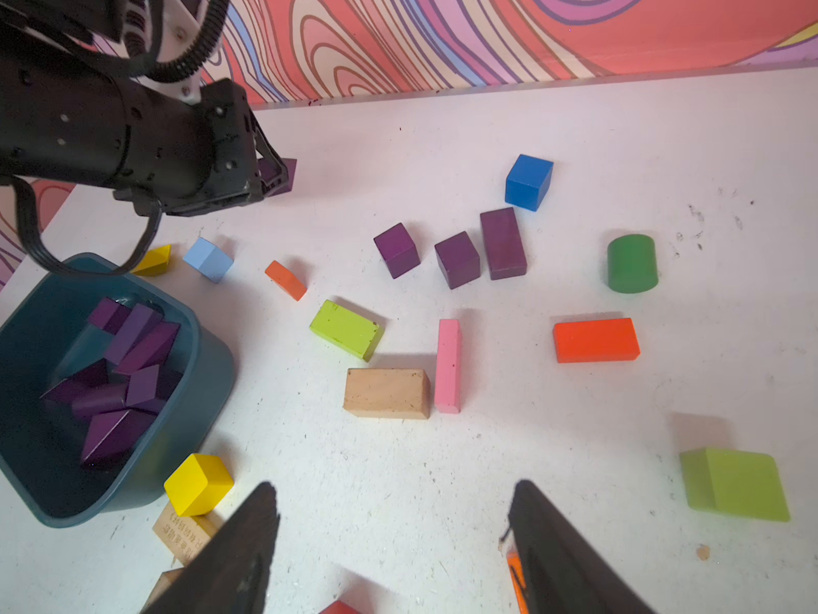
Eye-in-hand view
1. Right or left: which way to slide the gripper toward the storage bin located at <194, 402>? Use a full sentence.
To grasp the storage bin located at <194, 402>, the jaws have to slide left.
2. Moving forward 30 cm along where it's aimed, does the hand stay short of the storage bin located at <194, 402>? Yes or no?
No
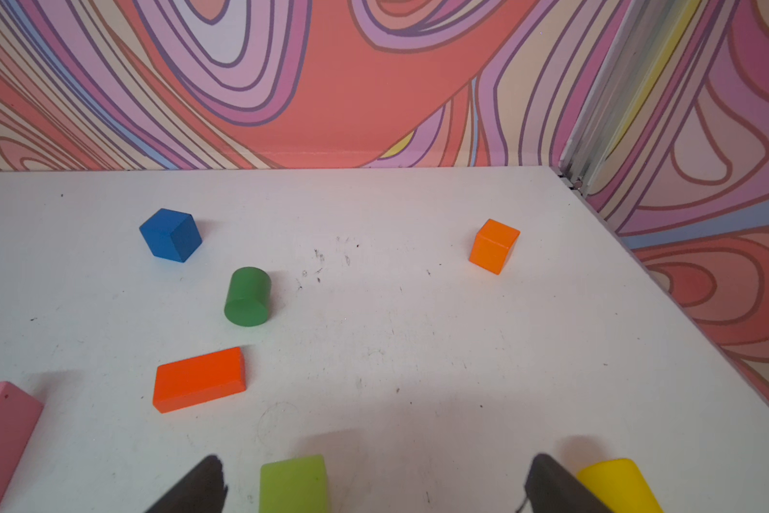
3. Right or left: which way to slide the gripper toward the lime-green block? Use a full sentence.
To grasp the lime-green block, the jaws have to slide left.
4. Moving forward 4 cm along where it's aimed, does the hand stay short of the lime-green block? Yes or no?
No
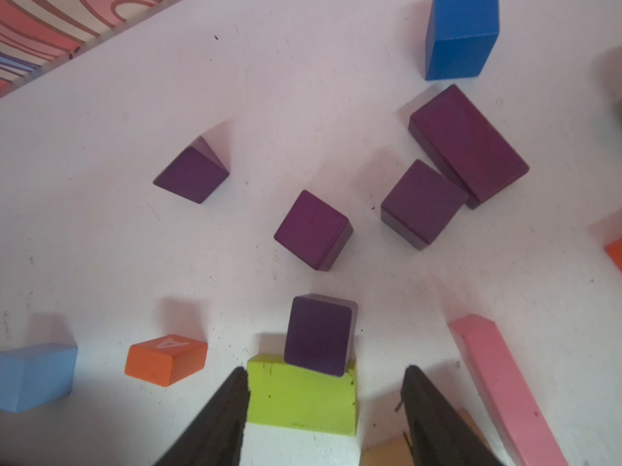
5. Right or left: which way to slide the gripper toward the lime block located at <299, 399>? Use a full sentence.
To grasp the lime block located at <299, 399>, the jaws have to slide left.
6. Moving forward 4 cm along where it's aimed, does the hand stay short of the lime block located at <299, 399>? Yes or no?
No
